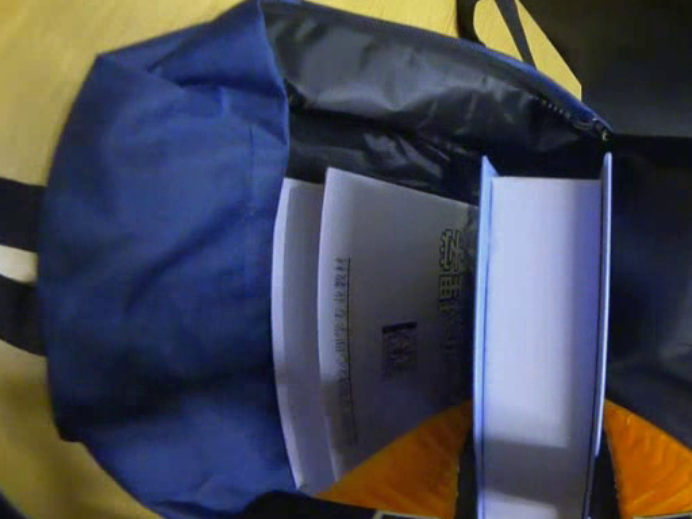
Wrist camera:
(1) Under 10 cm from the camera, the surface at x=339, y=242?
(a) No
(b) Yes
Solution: a
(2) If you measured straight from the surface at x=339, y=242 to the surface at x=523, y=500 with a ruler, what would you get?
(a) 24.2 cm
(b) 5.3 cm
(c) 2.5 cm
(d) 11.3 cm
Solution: d
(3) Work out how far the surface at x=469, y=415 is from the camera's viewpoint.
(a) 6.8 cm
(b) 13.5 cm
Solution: b
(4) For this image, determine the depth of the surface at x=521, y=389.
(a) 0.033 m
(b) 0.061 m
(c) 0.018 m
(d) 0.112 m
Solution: d
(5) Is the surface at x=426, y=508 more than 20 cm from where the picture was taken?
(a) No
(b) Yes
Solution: a
